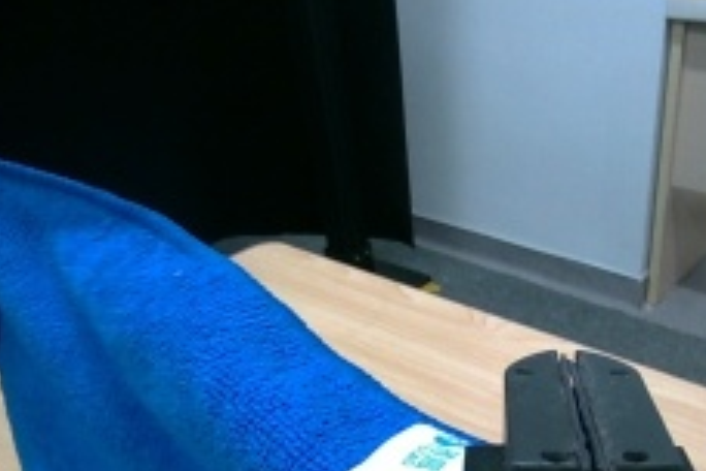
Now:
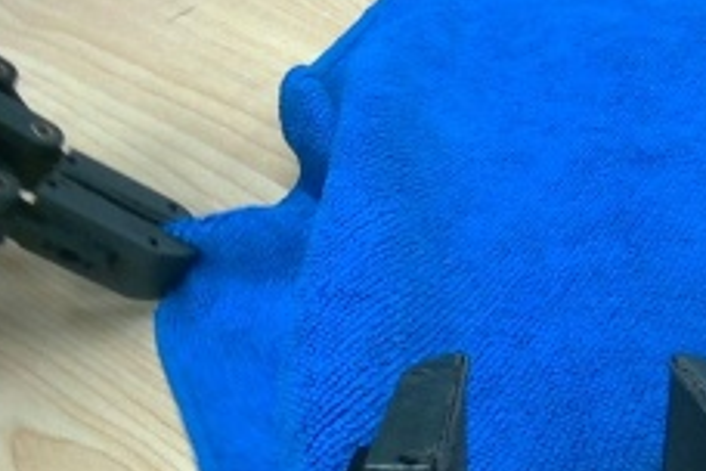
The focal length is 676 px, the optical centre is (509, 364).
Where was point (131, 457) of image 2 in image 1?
out of view
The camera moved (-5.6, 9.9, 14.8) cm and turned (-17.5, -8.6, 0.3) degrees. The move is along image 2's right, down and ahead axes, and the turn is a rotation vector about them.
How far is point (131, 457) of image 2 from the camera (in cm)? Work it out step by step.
Match in image 1: out of view, so can't triangulate
Depth by eye ≈ 17.1 cm
